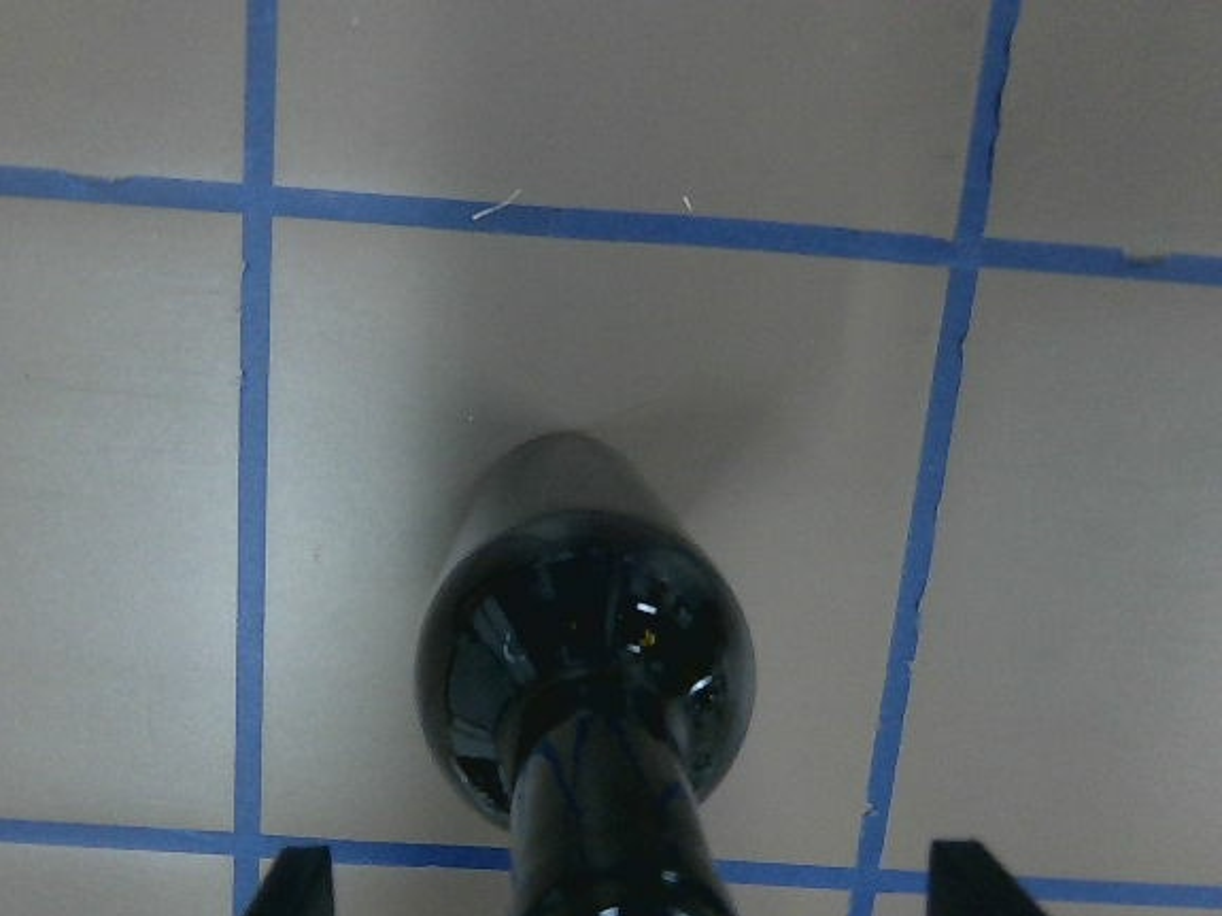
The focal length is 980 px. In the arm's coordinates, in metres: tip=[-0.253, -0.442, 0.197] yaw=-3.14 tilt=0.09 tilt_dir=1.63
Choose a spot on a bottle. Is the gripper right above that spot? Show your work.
Bottle: pixel (587, 659)
Spot straight below the gripper: (578, 564)
Offset right in the picture ≈ -0.005 m
Offset up in the picture ≈ 0.025 m (measured parallel to the ground, though from here the point appears below the landing spot)
Picture right, in the arm's axes = (cos(yaw), sin(yaw)) = (cos(-3.14), sin(-3.14)) = (-1.000, -0.002)
Picture up, in the arm's axes = (-sin(yaw), cos(yaw)) = (0.002, -1.000)
Move = offset right × picture right + offset up × picture up = -0.005 × (-1.000, -0.002) + 0.025 × (0.002, -1.000) = (0.005, -0.025) m
Target = tip + move = (-0.253, -0.442) + (0.005, -0.025) = (-0.248, -0.467) m
Length of the move = √(0.005² + (-0.025)²) = 0.025 m
Lined up (within 0.02 m)? 0.025 ≥ 0.02, so no
